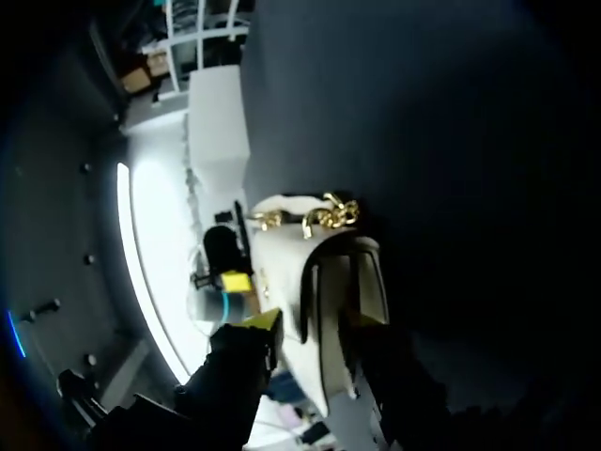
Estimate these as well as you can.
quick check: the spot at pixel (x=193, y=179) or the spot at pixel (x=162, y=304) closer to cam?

the spot at pixel (x=193, y=179)

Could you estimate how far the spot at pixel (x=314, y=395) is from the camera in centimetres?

10.4 centimetres

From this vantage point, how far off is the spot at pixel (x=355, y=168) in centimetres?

11.2 centimetres

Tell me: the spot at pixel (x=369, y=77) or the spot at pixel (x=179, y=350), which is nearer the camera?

the spot at pixel (x=369, y=77)

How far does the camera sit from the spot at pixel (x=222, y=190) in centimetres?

66.5 centimetres

